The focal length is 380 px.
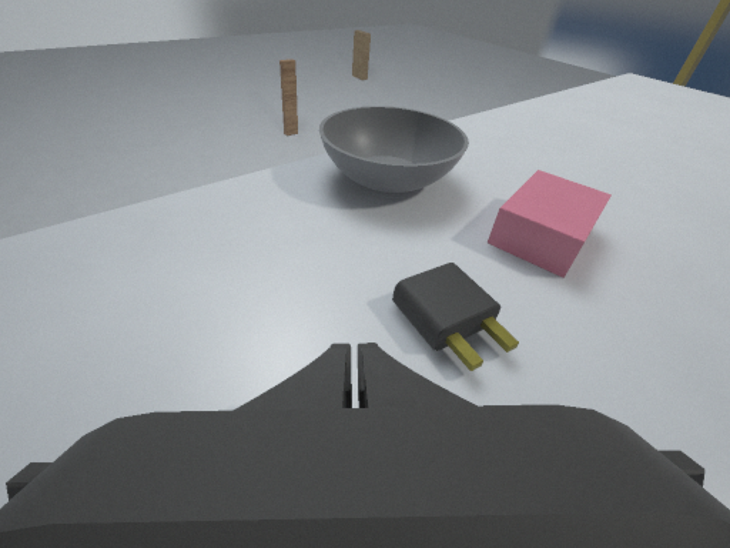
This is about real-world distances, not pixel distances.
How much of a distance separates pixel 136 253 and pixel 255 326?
0.09 metres

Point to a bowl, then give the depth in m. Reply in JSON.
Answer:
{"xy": [392, 144], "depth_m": 0.325}

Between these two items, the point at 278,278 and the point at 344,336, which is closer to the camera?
the point at 344,336

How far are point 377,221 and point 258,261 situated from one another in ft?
0.28

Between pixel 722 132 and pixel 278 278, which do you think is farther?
pixel 722 132

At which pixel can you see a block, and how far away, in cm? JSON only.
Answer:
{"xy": [548, 221], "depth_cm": 22.1}

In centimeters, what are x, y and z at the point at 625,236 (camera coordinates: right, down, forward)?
(18.0, -2.7, 26.7)

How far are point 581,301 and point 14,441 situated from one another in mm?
263

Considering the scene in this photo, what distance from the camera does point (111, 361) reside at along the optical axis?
0.533 feet

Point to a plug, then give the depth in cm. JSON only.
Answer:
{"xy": [451, 311], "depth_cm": 17.7}

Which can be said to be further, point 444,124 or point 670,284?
point 444,124

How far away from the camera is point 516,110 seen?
0.45 meters

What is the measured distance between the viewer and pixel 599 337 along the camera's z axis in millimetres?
196

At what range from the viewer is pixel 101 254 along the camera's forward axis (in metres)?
0.21

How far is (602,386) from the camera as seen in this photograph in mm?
175

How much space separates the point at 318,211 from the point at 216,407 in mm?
147

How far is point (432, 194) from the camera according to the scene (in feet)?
0.95

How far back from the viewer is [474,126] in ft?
1.32

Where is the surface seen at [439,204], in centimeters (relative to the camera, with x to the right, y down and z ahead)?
(5.5, -5.1, 27.9)

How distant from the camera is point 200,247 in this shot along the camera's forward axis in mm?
222
